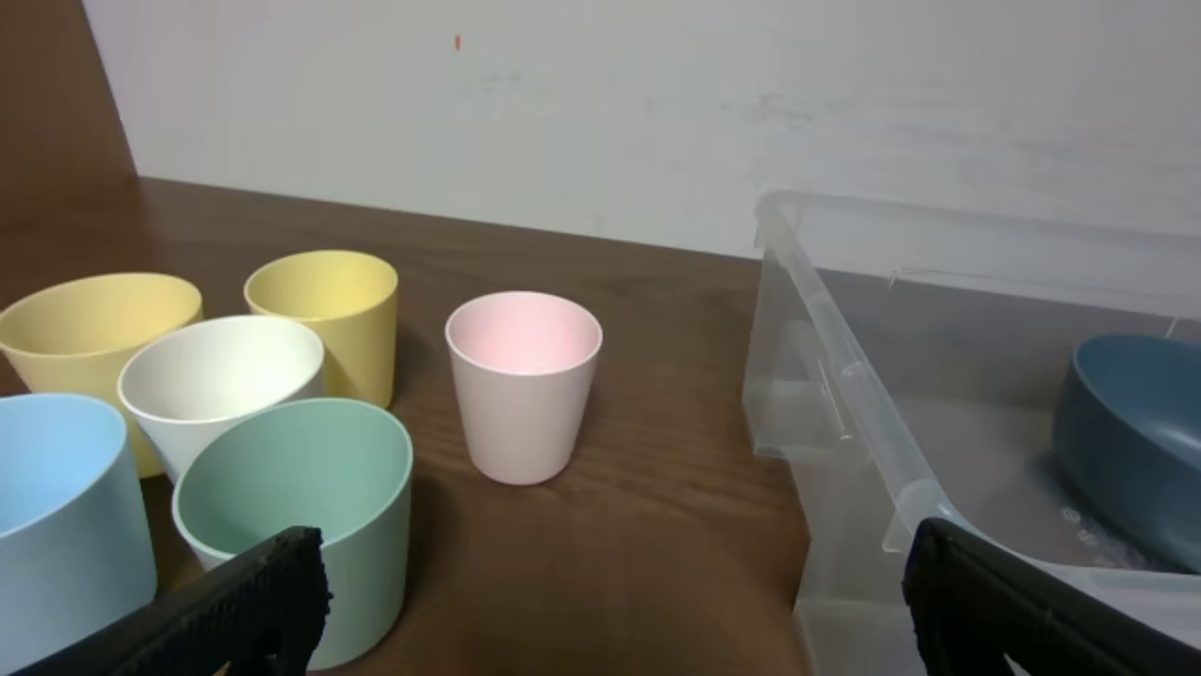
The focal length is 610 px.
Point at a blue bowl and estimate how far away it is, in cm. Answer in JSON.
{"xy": [1123, 387], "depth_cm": 38.8}
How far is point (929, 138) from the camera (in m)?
0.532
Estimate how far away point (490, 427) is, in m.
0.301
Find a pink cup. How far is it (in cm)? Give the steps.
Pixel: (522, 337)
Opposite edges: (516, 292), (550, 476)
Size in the image = sqrt((550 - 516)**2 + (476 - 292)**2) = 187 px
Real size ~ 10.1 cm
Distance = focal length * real size / size in the image = 610 * 10.1 / 187 = 32.9 cm
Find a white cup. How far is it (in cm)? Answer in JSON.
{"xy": [235, 365], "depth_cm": 29.1}
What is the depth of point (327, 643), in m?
0.227
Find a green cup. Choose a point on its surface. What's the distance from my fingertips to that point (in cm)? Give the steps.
Where the fingertips would meet: at (598, 555), depth ~ 9.5 cm
Green cup: at (306, 466), depth ~ 25.4 cm
Forward = object depth - fingertip depth = 25.4 - 9.5 = 15.9 cm
Right of the fingertips ~ -12.4 cm
Down from the fingertips ~ 1.9 cm
Straight-line distance = sqrt(forward**2 + right**2 + down**2) = sqrt(15.9**2 + (-12.4)**2 + 1.9**2) = 20.3 cm
